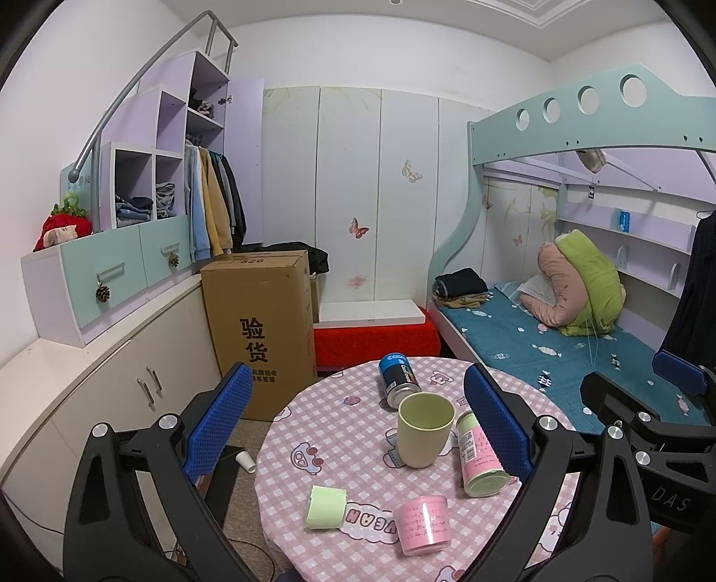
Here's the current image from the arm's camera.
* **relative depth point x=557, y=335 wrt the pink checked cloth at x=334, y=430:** 31 inches
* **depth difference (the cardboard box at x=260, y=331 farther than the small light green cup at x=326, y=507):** 35 inches
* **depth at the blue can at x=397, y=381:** 18 inches
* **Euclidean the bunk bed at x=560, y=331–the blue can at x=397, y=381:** 54 inches
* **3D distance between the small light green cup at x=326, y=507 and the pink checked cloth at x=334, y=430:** 7 inches
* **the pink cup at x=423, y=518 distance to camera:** 9 inches
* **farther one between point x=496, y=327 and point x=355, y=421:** point x=496, y=327
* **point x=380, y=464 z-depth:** 14 inches
